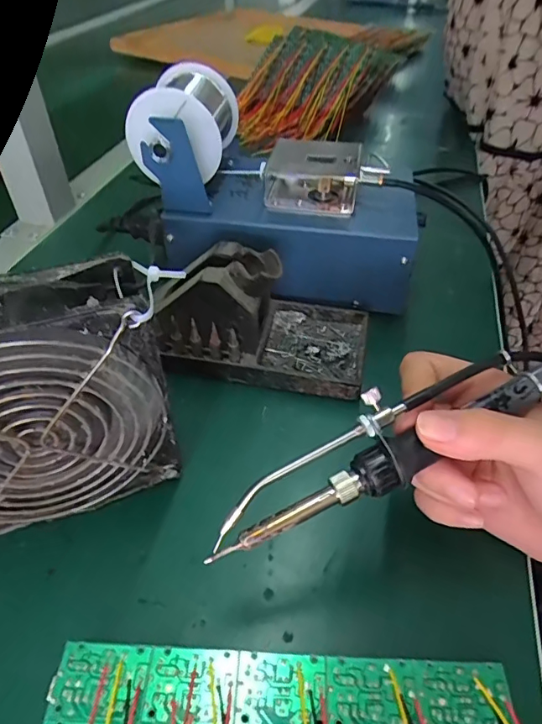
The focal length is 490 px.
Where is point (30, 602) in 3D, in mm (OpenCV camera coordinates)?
(-112, 112, 229)

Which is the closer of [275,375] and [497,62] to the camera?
[275,375]

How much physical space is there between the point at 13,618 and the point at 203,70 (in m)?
0.365

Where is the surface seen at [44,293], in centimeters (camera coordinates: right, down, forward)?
(-9.3, -2.8, 20.1)

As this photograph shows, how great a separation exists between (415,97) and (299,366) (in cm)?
71.2

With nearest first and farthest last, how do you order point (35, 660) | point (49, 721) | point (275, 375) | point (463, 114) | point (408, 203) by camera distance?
1. point (49, 721)
2. point (35, 660)
3. point (275, 375)
4. point (408, 203)
5. point (463, 114)

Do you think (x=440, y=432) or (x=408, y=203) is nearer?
(x=440, y=432)

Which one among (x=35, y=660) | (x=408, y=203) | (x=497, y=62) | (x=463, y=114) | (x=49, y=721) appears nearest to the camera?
(x=49, y=721)

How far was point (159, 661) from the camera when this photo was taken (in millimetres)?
196

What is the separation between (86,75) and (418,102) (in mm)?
698

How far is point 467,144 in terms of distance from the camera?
618 millimetres

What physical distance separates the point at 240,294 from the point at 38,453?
0.142 m

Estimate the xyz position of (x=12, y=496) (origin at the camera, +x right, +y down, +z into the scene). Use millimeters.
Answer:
(-121, 63, 231)

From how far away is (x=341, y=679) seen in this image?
0.194m

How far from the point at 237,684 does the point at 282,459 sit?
0.417 feet

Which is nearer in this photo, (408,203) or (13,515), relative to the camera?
(13,515)

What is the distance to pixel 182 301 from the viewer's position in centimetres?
30.3

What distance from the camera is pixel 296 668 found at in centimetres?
19.5

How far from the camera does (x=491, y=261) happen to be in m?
0.394

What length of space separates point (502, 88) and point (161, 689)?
651 millimetres

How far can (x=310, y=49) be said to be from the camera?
69.7cm

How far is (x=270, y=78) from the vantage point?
2.315 ft

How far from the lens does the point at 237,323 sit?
1.003ft
